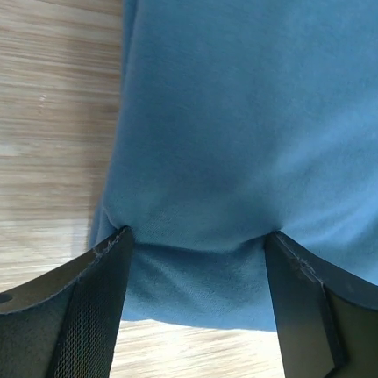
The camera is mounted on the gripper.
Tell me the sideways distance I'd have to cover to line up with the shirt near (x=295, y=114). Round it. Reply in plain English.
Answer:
Laterally, the shirt near (x=295, y=114) lies away from the gripper tips by 3 cm to the right.
